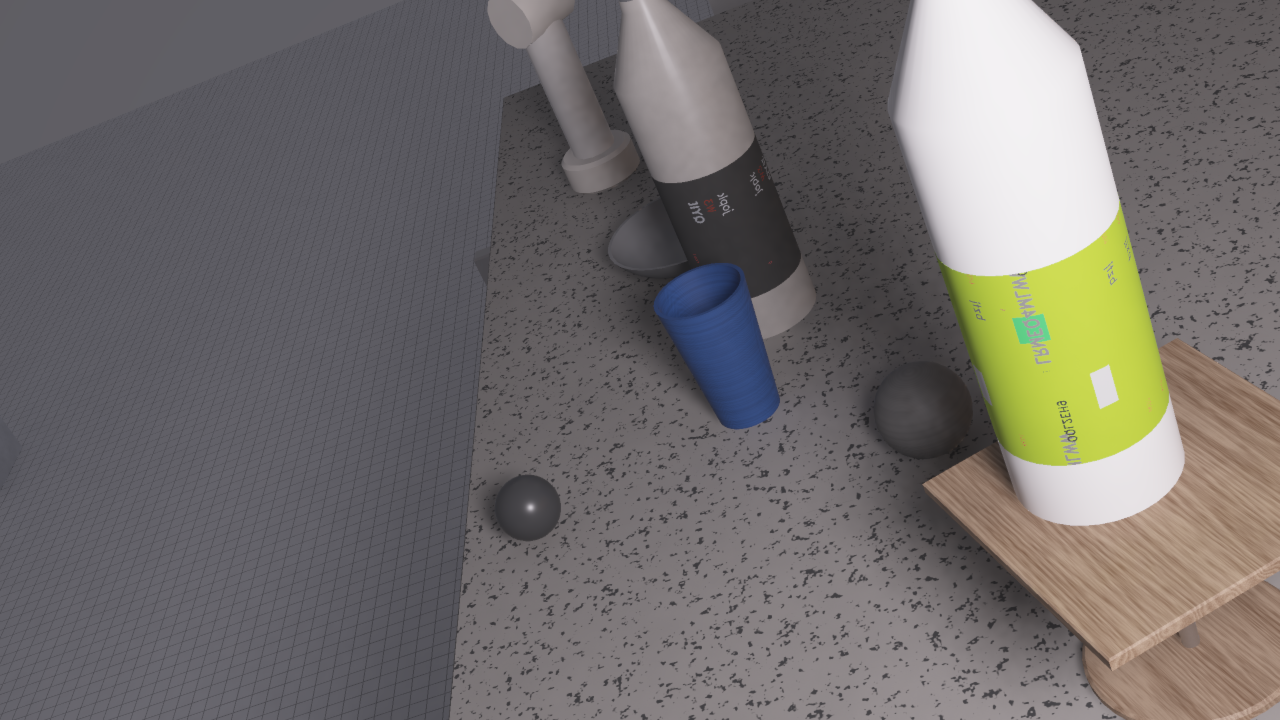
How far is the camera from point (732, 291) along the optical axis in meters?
1.196

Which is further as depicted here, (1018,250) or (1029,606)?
(1029,606)

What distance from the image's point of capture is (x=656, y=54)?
3.870ft

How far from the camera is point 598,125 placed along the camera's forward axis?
1.628m

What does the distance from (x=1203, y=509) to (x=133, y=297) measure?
3.976 meters

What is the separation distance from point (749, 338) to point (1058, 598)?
0.438m

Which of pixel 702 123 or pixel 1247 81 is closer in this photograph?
pixel 702 123

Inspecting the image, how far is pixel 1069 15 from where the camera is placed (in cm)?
156.9

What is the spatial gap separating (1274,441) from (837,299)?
1.763 feet

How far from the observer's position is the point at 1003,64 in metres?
0.677

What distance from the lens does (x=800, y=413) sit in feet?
3.917

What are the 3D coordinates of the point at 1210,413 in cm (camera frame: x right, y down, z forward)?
(29.8, 2.8, 83.3)

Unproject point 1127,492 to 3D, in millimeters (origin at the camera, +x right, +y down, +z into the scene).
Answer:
(241, 65, 787)

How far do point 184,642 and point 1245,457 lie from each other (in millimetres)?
2421

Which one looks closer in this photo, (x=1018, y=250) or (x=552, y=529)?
(x=1018, y=250)

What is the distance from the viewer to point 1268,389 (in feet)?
3.348

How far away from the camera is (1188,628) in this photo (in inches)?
33.71
